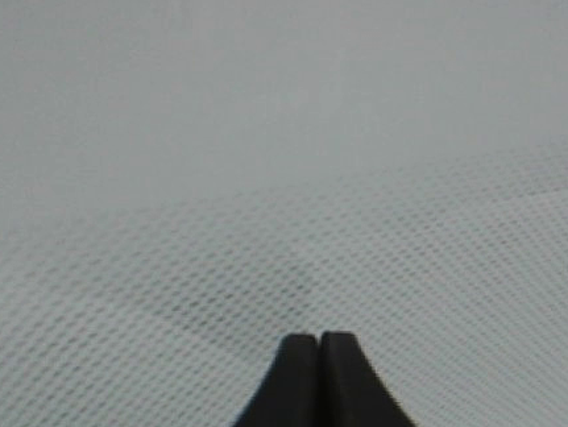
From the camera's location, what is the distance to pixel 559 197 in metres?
0.207

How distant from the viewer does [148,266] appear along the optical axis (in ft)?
0.555

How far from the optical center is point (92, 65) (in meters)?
0.152

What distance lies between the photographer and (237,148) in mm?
168

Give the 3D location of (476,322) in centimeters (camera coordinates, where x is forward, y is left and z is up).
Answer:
(21.2, -6.4, -3.6)

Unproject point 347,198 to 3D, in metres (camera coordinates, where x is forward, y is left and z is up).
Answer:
(0.182, -0.018, 0.004)

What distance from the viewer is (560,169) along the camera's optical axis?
20.4cm

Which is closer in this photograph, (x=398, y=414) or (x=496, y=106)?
(x=398, y=414)

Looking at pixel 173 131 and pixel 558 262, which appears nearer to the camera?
pixel 173 131

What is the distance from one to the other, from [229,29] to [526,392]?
0.165m

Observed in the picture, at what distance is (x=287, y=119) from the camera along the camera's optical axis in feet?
0.556

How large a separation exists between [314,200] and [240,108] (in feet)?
0.109

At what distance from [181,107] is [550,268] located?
13.5 cm

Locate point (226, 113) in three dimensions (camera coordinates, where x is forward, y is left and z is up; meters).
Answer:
(0.164, 0.015, 0.025)

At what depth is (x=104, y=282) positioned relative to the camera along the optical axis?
167 mm

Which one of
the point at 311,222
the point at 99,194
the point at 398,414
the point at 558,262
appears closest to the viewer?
the point at 398,414

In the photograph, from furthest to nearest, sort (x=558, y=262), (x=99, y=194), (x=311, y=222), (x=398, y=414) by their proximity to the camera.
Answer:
(x=558, y=262)
(x=311, y=222)
(x=99, y=194)
(x=398, y=414)

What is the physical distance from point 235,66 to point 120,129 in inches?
1.25

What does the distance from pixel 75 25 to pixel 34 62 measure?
0.48 inches

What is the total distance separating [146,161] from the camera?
16.1 centimetres

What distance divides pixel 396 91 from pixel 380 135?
0.013 meters

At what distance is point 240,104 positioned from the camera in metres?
0.165
